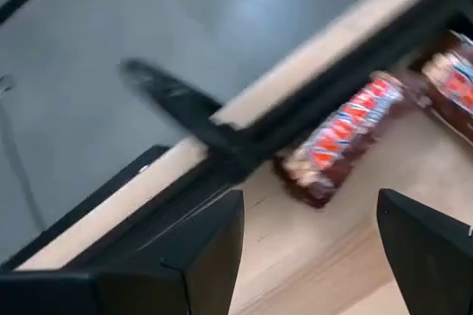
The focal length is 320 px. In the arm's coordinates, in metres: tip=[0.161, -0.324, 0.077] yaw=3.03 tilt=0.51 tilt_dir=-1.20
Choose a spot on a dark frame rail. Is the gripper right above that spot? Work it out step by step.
Dark frame rail: at (289, 108)
Spot straight below the gripper: (335, 192)
Offset right in the picture: about -0.023 m
Offset up in the picture: about 0.046 m
Picture right, in the arm's axes = (cos(yaw), sin(yaw)) = (cos(3.03), sin(3.03)) = (-0.994, 0.111)
Picture up, in the arm's axes = (-sin(yaw), cos(yaw)) = (-0.111, -0.994)
Move = offset right * picture right + offset up * picture up = -0.023 * (-0.994, 0.111) + 0.046 * (-0.111, -0.994) = (0.018, -0.048) m
New position = tip + move = (0.161, -0.324) + (0.018, -0.048) = (0.179, -0.372) m
Length of the move = sqrt(0.018^2 + (-0.048)^2) = 0.051 m
Lined up (within 0.02 m)? 0.051 >= 0.02, so no
